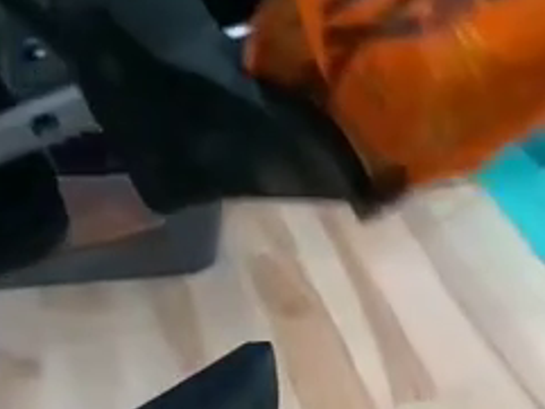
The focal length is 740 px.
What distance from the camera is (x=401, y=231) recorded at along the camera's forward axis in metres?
0.605

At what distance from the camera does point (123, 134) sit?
0.622 ft

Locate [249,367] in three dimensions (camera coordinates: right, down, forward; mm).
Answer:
(-3, 21, 96)

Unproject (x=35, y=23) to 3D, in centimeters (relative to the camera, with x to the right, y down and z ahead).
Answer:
(-15.7, -12.3, 55.7)

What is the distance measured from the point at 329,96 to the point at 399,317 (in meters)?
0.389

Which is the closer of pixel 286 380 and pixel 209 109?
pixel 209 109

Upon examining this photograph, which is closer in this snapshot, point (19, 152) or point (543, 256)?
point (19, 152)

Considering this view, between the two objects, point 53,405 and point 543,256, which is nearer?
point 53,405

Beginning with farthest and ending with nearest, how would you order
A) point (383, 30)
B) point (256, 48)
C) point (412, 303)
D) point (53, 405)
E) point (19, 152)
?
point (412, 303) → point (53, 405) → point (19, 152) → point (256, 48) → point (383, 30)

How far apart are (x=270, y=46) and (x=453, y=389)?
0.346 meters

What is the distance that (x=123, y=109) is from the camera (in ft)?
0.609

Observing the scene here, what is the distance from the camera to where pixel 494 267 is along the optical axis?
1.852 feet

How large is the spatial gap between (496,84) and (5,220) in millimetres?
146

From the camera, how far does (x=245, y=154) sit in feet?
0.563

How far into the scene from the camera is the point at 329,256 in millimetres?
567

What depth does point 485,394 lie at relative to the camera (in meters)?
0.440

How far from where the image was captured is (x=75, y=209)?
19.60 inches

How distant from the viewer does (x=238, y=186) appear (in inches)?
7.20

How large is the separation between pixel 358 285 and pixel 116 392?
186mm

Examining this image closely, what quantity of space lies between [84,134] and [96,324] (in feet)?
0.992

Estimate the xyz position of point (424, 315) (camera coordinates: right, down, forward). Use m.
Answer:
(0.107, 0.078, 0.508)

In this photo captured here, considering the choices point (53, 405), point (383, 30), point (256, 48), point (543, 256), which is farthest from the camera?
point (543, 256)

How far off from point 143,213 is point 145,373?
113mm
